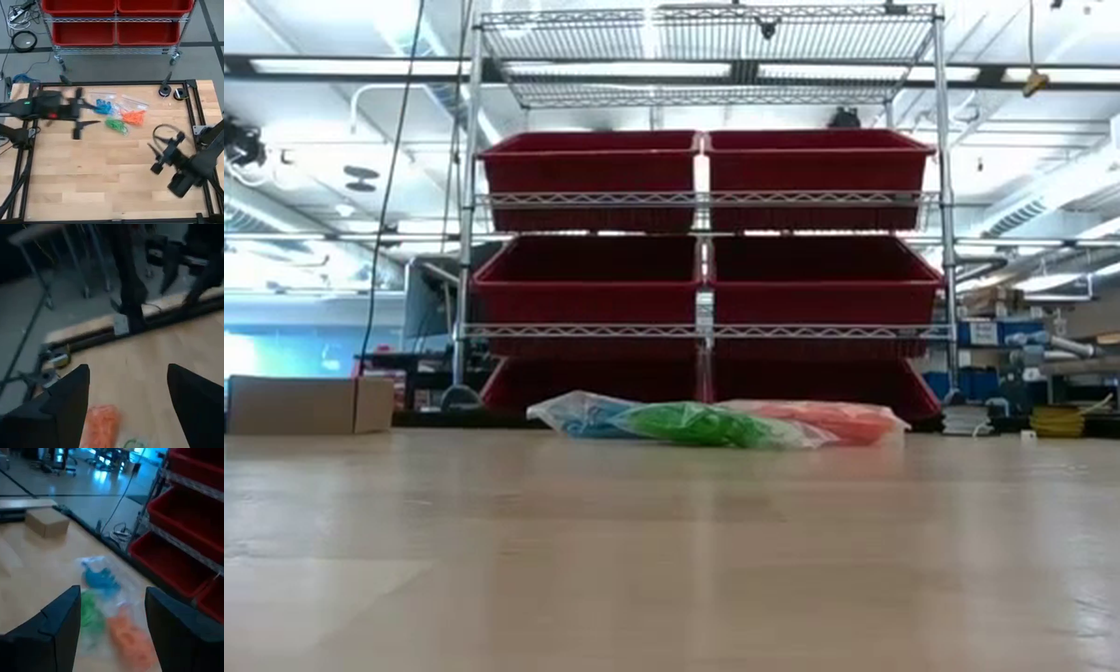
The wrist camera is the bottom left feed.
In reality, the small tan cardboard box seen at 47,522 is fifteen centimetres wide.
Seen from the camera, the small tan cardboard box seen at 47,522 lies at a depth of sixty-four centimetres.
